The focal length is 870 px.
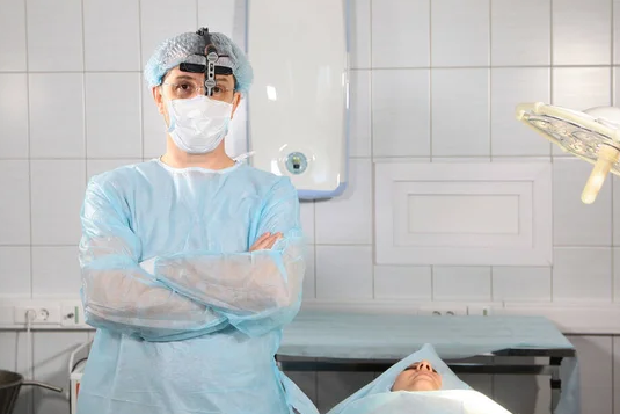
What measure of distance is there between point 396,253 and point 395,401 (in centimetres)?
106

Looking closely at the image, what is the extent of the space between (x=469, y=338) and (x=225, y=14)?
1410 millimetres

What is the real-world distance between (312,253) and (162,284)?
1.42 metres

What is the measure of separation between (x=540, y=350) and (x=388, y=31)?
123 cm

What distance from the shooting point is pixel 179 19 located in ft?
10.2

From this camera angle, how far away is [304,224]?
313 centimetres

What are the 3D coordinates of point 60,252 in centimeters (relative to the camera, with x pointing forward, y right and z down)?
(318, -91, 17)

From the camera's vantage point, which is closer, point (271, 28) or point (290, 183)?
point (290, 183)

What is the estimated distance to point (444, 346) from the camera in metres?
2.57

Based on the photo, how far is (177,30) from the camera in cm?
313

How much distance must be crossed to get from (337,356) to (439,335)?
34 cm

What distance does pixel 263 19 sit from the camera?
296cm

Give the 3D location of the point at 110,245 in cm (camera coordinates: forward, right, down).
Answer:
(179, -41, 8)

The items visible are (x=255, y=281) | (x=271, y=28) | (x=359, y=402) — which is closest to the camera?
(x=255, y=281)

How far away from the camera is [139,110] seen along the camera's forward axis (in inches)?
124

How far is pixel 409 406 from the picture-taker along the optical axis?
2.08 metres

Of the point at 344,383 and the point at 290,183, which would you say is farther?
the point at 344,383

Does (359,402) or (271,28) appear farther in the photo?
(271,28)

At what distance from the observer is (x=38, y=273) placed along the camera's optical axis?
320cm

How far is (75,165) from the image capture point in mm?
3158

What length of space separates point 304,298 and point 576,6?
1.41 m

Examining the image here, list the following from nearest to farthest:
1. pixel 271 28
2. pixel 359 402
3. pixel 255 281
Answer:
pixel 255 281
pixel 359 402
pixel 271 28

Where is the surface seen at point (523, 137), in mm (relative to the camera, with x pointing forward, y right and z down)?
(3087, 754, -246)
